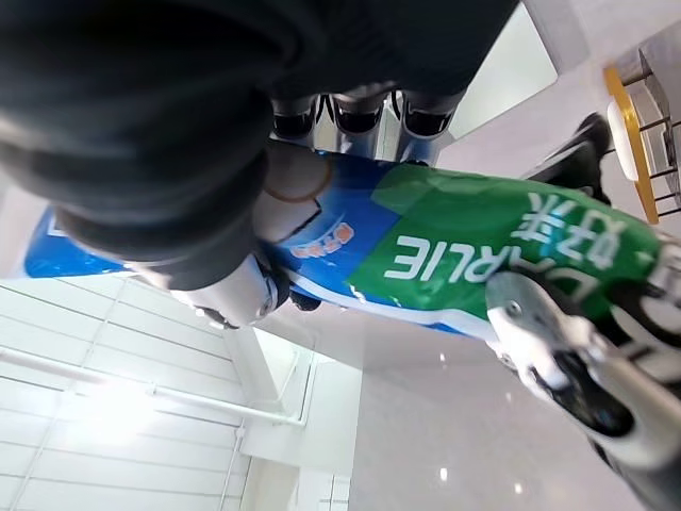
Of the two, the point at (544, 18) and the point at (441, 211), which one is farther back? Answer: point at (544, 18)
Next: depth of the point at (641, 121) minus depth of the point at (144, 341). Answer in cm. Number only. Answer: -167.8
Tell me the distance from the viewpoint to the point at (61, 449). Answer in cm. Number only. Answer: 171.2
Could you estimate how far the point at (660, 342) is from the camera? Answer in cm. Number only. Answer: 11.1
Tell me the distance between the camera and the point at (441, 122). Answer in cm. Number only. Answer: 13.2
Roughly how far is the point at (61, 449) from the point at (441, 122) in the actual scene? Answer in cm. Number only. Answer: 231.2
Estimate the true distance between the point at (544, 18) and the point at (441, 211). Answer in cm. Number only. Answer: 57.0
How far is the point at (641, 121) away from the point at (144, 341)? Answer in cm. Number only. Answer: 242.2
